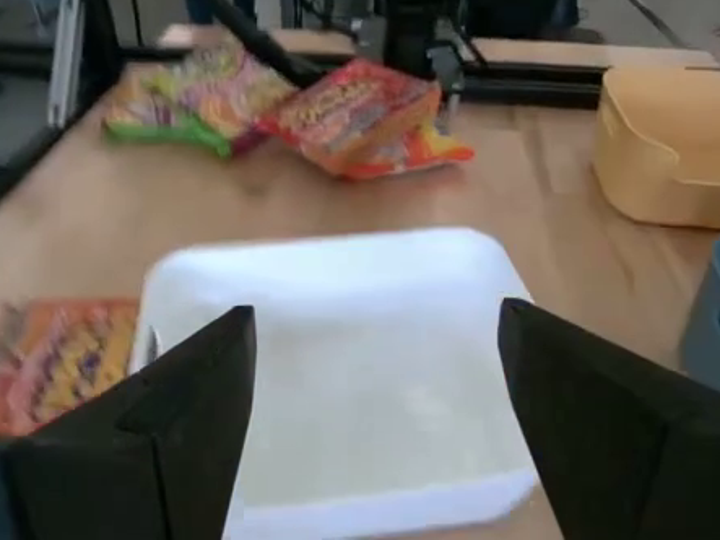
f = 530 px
fingertip centering move for the packet at pixel <371, 103> ... Right 3 cm, then up 1 cm
Own-frame vertical TCP shift toward the white tray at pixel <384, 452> ... Down
TCP approach offset of the packet at pixel <371, 103> ... 38 cm
the white tray lateral side vs the fingertips ... Right
remaining TCP advance to the white tray ... 13 cm
